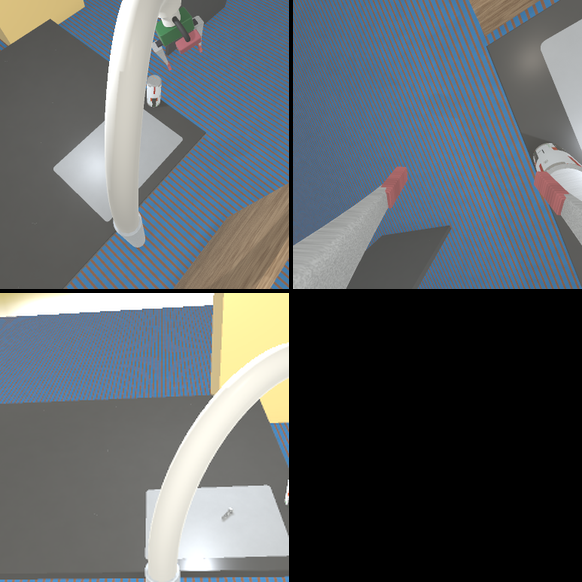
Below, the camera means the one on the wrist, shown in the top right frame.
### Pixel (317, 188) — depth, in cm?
202 cm.

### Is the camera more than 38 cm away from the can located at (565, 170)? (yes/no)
No.

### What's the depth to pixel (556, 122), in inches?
11 in.

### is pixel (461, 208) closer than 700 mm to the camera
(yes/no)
No.

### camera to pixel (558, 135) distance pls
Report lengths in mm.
274 mm.

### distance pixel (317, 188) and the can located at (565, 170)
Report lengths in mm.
2430 mm.

